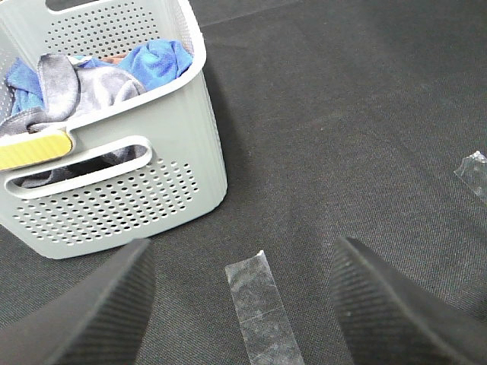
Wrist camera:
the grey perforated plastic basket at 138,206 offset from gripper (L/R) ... 10.2 cm left
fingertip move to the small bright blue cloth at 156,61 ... 11.0 cm left, then 2.3 cm up, then 42.5 cm forward
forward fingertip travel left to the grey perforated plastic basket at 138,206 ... 24.1 cm
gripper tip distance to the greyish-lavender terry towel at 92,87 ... 43.8 cm
